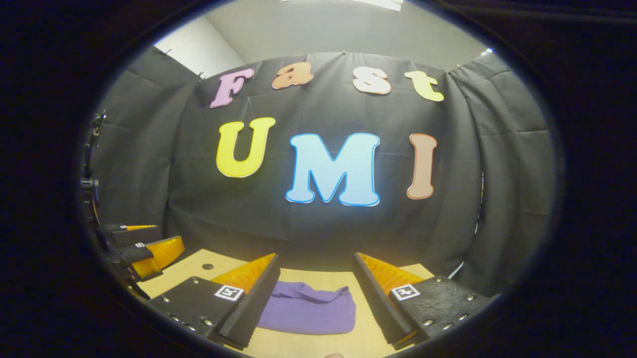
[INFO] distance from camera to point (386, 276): 3.5 inches
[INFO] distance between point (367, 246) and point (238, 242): 22.5 inches
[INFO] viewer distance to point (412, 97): 22.7 inches
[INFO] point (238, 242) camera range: 24.4 inches
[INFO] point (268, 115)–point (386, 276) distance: 29.6 inches
